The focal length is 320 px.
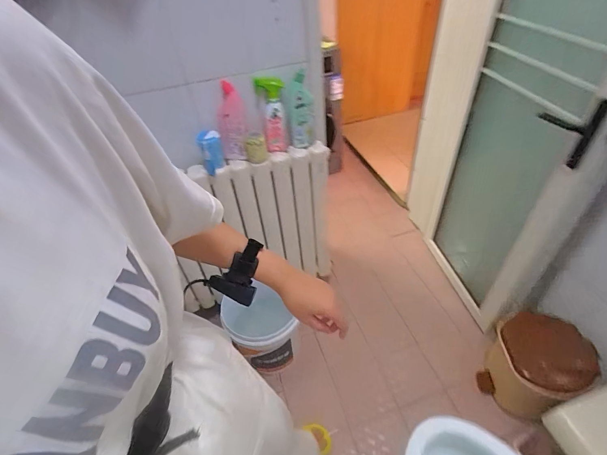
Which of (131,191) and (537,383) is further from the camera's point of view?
(537,383)

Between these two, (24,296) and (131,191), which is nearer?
(24,296)

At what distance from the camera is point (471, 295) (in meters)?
1.408

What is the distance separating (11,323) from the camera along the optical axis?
0.160 m

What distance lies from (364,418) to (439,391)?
0.307 metres

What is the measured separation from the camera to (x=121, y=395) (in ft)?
0.728

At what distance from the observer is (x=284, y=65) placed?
1031 millimetres

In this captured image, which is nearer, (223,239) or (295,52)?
(223,239)

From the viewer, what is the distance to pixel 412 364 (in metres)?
1.312

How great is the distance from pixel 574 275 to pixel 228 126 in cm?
120.3

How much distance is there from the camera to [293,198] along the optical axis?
3.716 ft

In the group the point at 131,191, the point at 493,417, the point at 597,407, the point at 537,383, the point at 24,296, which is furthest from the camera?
the point at 493,417

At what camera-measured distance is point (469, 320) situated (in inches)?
53.76

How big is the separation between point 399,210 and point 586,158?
43.46 inches

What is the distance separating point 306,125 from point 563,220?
2.859ft

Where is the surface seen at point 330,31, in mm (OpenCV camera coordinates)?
(168, -1220, 2012)

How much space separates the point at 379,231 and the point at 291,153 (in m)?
0.934

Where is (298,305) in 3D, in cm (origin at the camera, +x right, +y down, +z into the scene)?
(-0.8, 11.7, 48.4)

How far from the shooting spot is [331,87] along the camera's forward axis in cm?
179.1

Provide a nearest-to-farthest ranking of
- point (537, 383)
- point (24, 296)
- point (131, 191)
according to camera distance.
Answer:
point (24, 296) → point (131, 191) → point (537, 383)

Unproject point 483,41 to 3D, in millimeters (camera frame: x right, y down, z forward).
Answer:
(652, -672, 1170)

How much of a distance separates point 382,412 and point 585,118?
1.105 m

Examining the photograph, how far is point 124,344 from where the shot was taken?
8.56 inches
